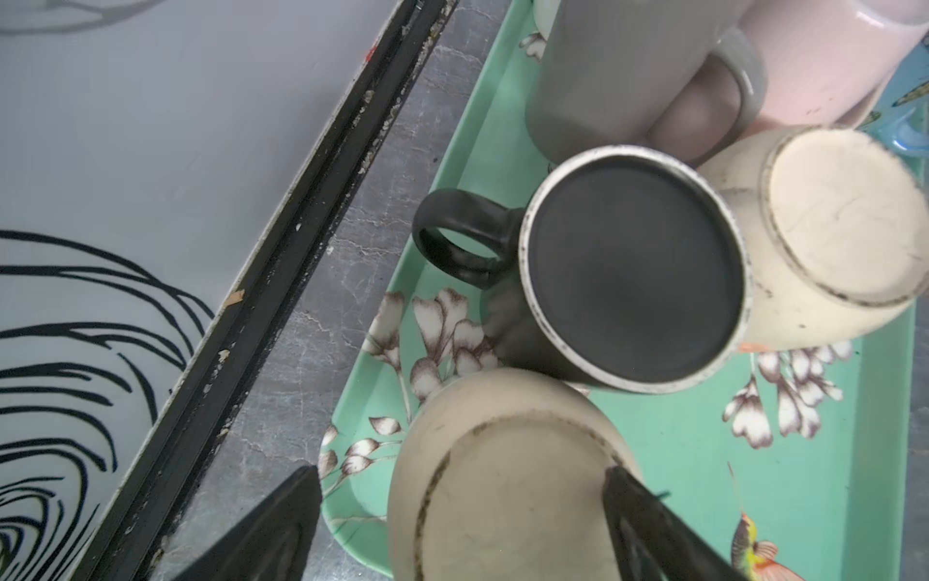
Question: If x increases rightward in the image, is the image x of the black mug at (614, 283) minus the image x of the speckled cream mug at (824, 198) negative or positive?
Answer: negative

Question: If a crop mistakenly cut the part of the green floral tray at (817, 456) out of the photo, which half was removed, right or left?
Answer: right

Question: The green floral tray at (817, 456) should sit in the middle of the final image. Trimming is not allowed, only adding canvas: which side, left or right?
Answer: right

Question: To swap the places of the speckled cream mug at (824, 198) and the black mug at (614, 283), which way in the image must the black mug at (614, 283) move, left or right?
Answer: right

